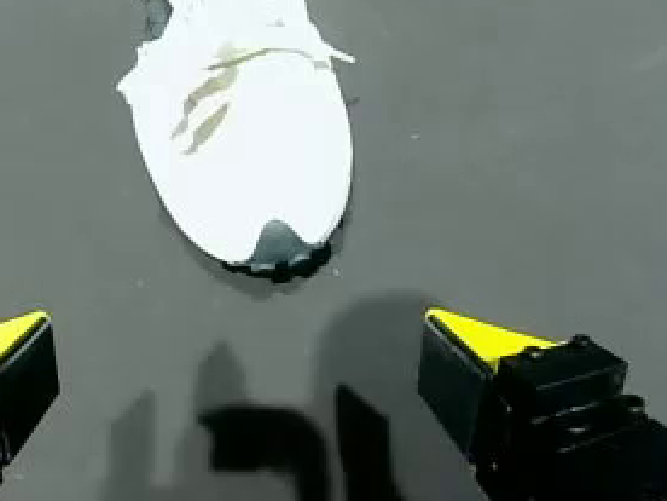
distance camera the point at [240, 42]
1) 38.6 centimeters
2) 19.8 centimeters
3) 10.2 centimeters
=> 2
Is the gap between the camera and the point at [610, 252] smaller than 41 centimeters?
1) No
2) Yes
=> 2
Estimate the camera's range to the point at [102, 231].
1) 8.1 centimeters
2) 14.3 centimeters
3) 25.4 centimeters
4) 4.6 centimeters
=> 3
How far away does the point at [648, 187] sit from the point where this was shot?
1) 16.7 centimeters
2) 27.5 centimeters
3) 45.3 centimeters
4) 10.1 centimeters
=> 2
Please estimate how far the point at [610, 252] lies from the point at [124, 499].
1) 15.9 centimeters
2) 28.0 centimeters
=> 2
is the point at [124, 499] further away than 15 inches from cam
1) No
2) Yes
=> 1
